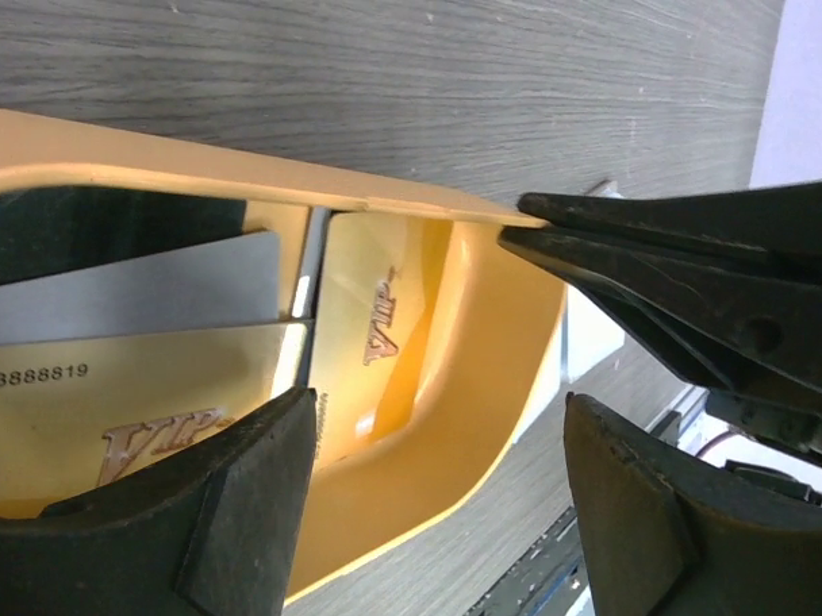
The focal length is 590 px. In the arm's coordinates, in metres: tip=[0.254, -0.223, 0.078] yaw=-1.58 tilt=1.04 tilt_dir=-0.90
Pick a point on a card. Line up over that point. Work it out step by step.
Card: pixel (15, 422)
Where the gripper would land: (330, 364)
Offset right in the image ≈ -0.078 m
Offset up in the image ≈ 0.010 m (measured in the arm's xy plane; from this camera angle, the point appears below the landing spot)
Image right, in the arm's axes = (cos(yaw), sin(yaw)) = (cos(-1.58), sin(-1.58)) = (-0.009, -1.000)
Image up, in the arm's axes = (-sin(yaw), cos(yaw)) = (1.000, -0.009)
Move = offset right × image right + offset up × image up = -0.078 × (-0.009, -1.000) + 0.010 × (1.000, -0.009) = (0.011, 0.078) m
Target = tip + move = (0.254, -0.223) + (0.011, 0.078) = (0.265, -0.145) m
Length of the move = √(0.011² + 0.078²) = 0.079 m
Lined up to begin with (within 0.02 m)? 0.079 ≥ 0.02, so no
